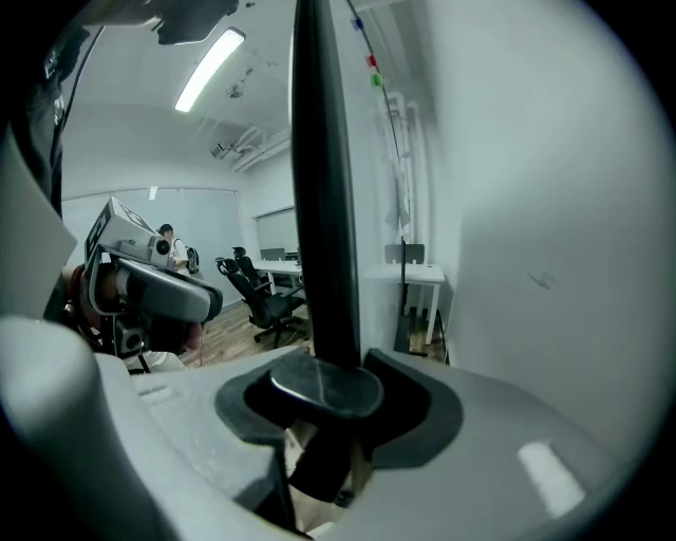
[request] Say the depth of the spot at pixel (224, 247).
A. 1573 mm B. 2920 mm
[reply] B
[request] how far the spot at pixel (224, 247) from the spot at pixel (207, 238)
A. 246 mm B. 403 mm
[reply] B
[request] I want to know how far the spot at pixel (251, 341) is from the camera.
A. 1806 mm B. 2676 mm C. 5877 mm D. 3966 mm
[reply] A
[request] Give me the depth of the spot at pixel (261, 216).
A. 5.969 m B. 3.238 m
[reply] B
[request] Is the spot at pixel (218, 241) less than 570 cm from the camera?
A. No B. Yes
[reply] B
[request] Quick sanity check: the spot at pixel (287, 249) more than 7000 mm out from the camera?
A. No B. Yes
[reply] A
